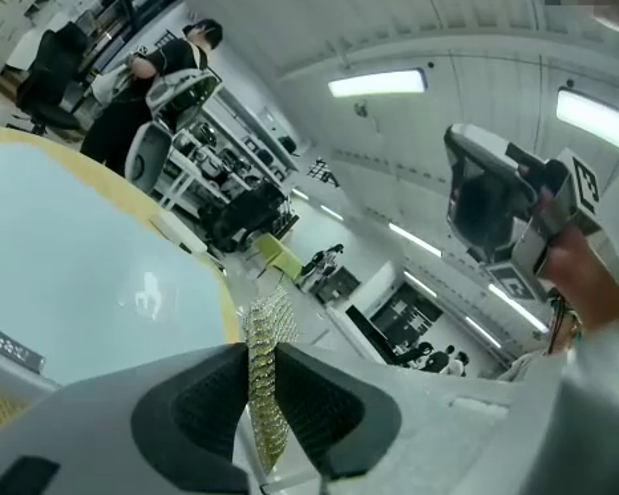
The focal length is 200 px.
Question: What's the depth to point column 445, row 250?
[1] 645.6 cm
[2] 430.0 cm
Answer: 2

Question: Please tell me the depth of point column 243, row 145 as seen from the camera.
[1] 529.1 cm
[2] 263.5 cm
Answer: 2

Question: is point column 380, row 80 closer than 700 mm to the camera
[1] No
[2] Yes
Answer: 1

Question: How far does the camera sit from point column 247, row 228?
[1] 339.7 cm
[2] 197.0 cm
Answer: 2

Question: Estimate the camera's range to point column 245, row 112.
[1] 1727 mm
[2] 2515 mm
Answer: 2

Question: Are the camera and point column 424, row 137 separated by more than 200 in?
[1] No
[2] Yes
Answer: 1

